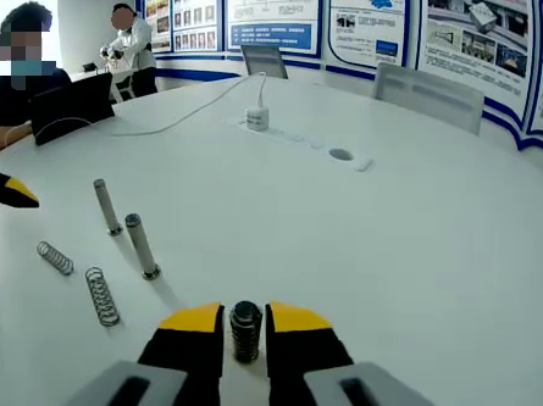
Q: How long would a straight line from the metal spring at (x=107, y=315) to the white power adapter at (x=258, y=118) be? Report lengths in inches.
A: 15
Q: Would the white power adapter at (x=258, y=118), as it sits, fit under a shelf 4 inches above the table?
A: Yes
